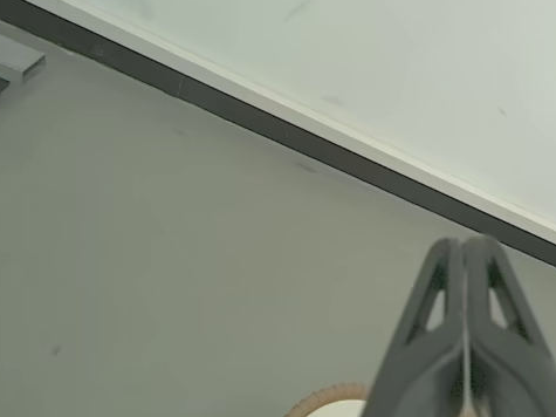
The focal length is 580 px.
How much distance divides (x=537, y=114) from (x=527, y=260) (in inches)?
9.33

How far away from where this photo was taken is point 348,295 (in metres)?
0.65

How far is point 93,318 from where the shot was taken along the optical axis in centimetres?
56.7

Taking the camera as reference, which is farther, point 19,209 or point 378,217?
point 378,217

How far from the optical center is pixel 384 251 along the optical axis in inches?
27.94

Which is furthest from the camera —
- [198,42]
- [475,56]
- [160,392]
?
[198,42]

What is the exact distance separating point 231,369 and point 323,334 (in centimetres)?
9.9

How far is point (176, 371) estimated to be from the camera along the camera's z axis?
0.56 metres

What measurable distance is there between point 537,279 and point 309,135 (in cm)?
37.2

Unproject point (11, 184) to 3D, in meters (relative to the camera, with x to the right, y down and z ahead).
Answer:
(-0.242, -0.025, 0.627)

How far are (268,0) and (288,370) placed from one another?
0.39 metres

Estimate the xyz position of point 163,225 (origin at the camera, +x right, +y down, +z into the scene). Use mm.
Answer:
(-112, 16, 647)

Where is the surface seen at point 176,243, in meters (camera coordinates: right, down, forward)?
(-0.098, 0.034, 0.637)

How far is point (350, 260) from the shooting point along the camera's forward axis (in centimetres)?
68.7

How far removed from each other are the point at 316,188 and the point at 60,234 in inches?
11.06

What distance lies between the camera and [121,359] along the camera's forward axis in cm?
55.0

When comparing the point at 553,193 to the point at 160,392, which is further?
the point at 553,193

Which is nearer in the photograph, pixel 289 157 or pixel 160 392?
pixel 160 392

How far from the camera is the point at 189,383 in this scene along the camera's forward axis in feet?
1.80

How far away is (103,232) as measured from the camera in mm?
622

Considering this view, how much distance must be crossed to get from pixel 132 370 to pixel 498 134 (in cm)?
46.5

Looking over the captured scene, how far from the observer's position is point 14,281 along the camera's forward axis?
0.57 m

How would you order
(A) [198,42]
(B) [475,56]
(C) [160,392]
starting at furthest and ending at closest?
(A) [198,42] > (B) [475,56] > (C) [160,392]
